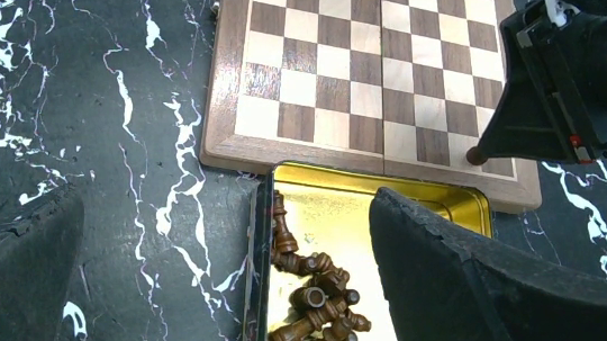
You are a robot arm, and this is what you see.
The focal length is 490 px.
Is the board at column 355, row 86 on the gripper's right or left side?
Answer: Right.
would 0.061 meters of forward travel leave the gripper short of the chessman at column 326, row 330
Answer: Nope.
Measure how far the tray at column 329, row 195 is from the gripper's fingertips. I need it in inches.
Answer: ~10.0 inches.
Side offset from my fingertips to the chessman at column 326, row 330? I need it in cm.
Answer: 6.6 centimeters right.
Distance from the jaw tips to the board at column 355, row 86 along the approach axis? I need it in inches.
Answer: ~8.3 inches.
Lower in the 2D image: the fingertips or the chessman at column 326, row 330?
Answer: The chessman at column 326, row 330.
